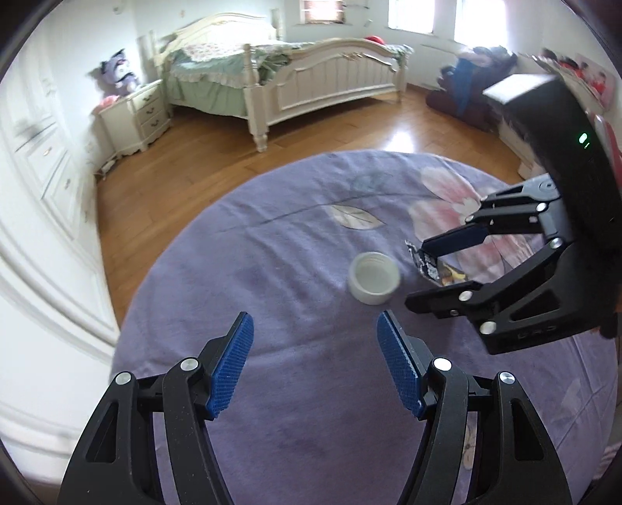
Estimate the distance from the camera to point (363, 378). I need it in mm. Digits only. Answer: 134
For this image, determine the depth of point (423, 232). I need it in mm. Digits only. Answer: 202
distance point (285, 209) and point (280, 334)
I need it in mm. Digits only. Answer: 112
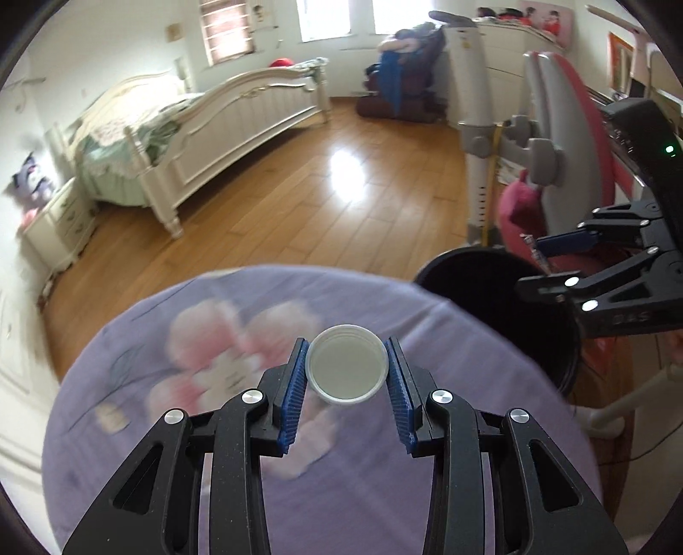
Estimate the distance from the camera to point (395, 173). I need it in mm. Digits only. Answer: 1396
For this image, determine the depth of point (476, 128). I need it in mm. Digits only. Answer: 421
distance point (392, 103) and point (174, 263)
I need it in mm. Digits only. Answer: 2189
